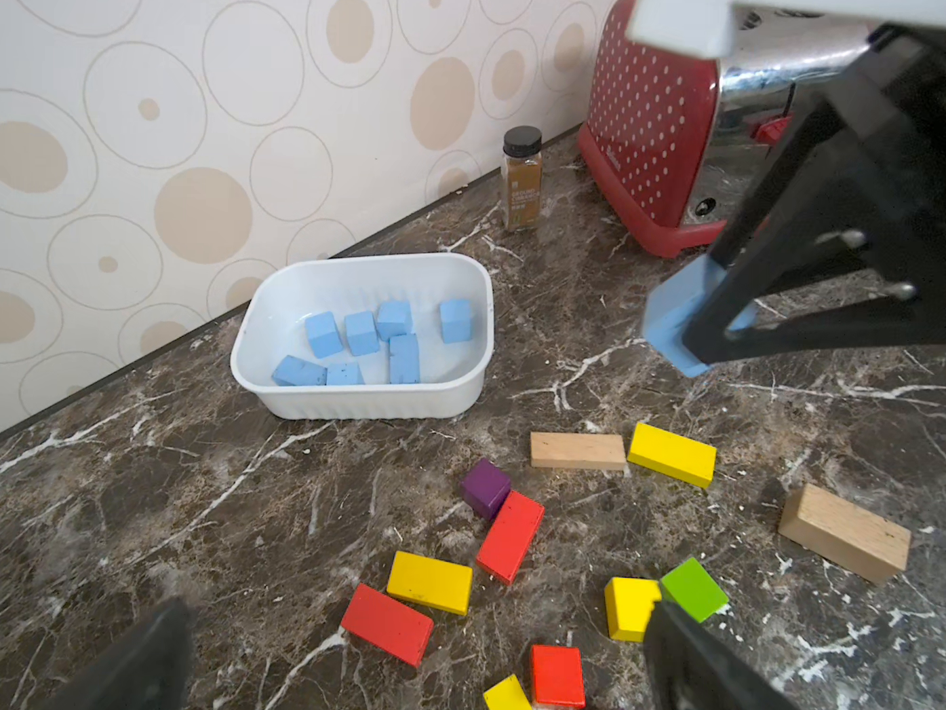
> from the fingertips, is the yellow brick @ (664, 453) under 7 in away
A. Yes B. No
B. No
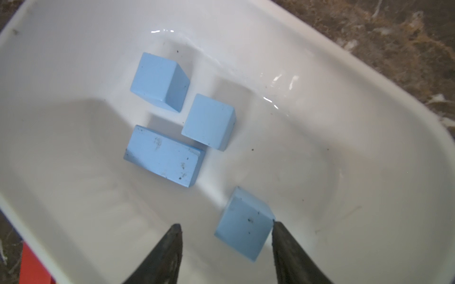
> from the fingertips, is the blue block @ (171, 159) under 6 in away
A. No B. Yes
B. Yes
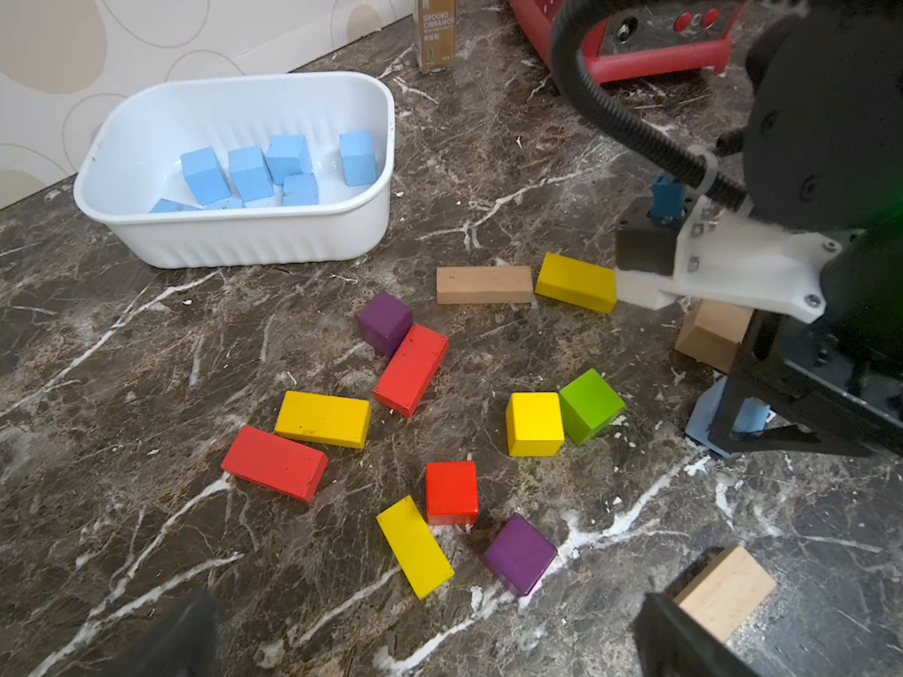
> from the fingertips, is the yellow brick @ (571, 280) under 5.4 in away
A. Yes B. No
B. No
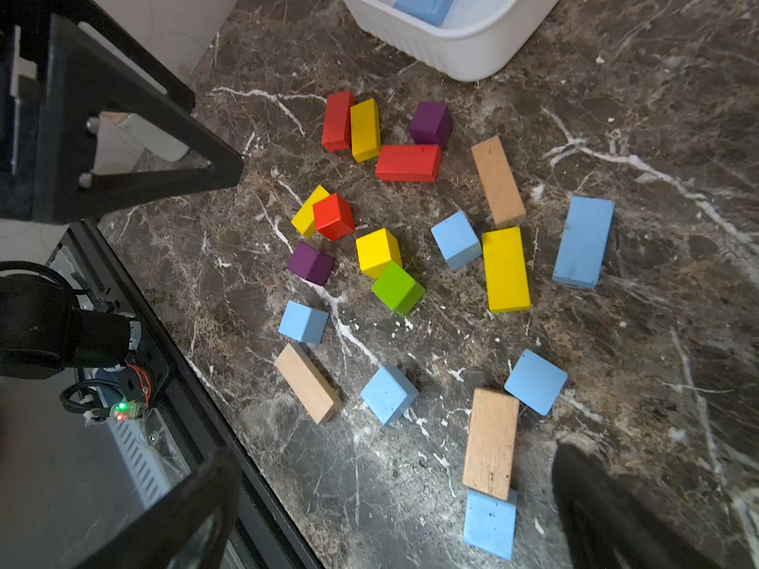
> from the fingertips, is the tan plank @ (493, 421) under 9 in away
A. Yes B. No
A. Yes
